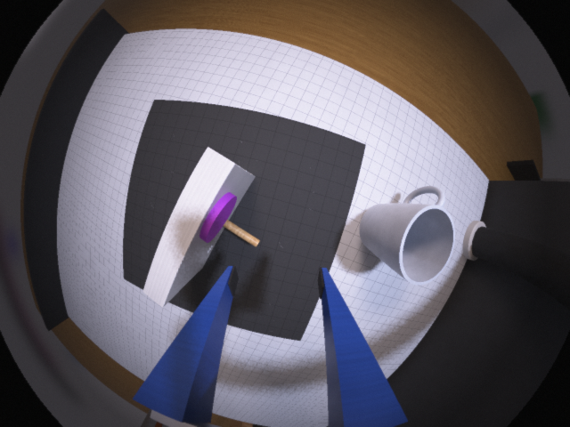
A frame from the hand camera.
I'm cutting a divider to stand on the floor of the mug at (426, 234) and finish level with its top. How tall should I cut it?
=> 11.0 centimetres
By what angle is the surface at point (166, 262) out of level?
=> 0 deg
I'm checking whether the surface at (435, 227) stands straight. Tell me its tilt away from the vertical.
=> 2 deg
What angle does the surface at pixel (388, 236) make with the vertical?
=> 2 deg
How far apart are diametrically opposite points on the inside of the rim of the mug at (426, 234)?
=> 8.0 centimetres
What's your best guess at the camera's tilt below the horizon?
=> 84 deg
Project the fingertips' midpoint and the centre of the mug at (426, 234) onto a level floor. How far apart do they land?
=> 15.9 centimetres
